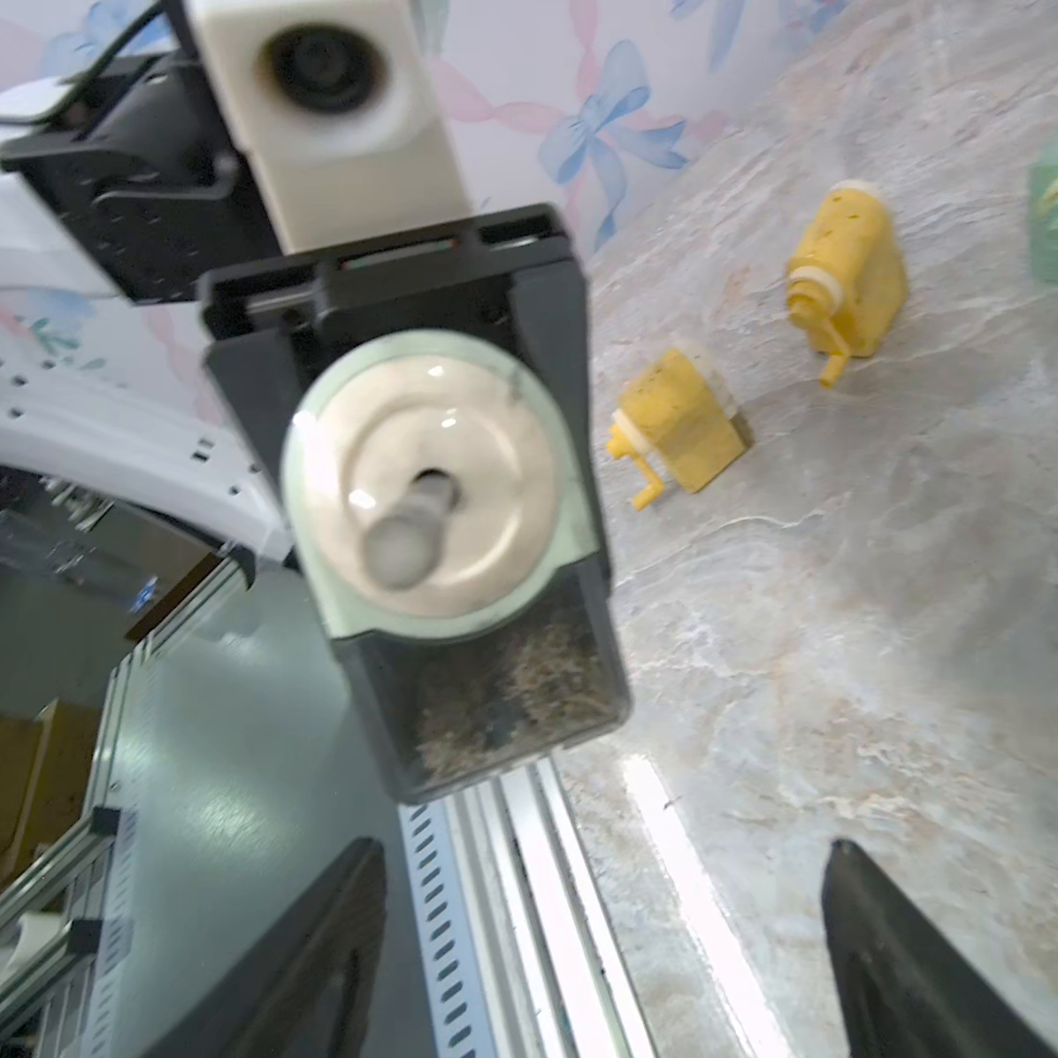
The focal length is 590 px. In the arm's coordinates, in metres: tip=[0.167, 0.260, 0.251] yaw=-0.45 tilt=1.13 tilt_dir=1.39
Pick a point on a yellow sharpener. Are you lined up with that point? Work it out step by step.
Yellow sharpener: pixel (677, 410)
Where the gripper would land if it went straight down: (880, 935)
Offset right in the image ≈ -0.051 m
Offset up in the image ≈ 0.263 m
Image right, in the arm's axes = (cos(yaw), sin(yaw)) = (cos(-0.45), sin(-0.45)) = (0.900, -0.435)
Image up, in the arm's axes = (-sin(yaw), cos(yaw)) = (0.435, 0.900)
Move = offset right × image right + offset up × image up = -0.051 × (0.900, -0.435) + 0.263 × (0.435, 0.900) = (0.069, 0.259) m
Target = tip + move = (0.167, 0.260) + (0.069, 0.259) = (0.236, 0.519) m
Length of the move = √(0.069² + 0.259²) = 0.268 m
Lined up (within 0.02 m)? 0.268 ≥ 0.02, so no
